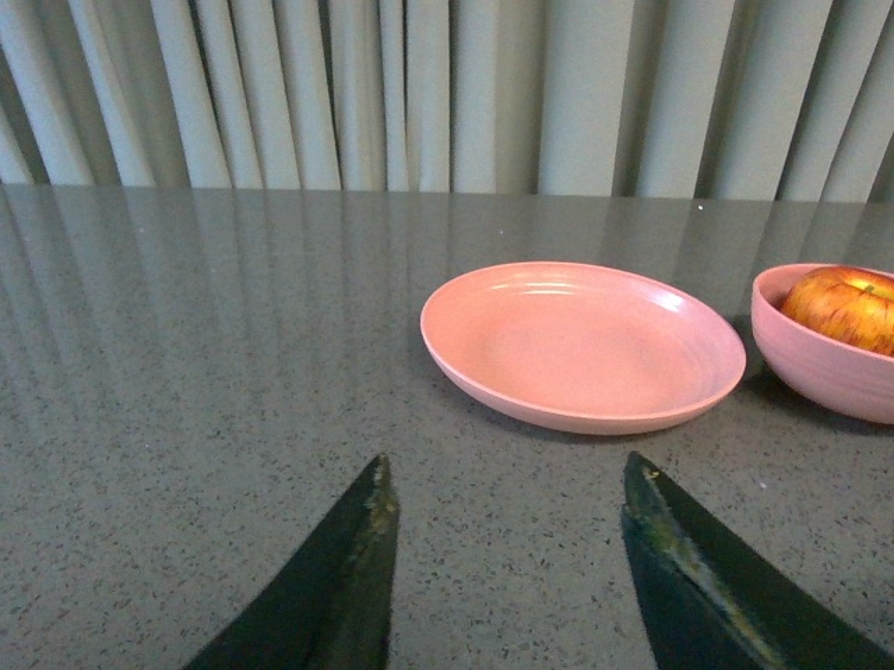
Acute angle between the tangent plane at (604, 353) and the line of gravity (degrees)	88
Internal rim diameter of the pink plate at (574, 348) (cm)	19
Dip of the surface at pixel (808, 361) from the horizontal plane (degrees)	71
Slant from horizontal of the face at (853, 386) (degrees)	68
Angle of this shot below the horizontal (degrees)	28
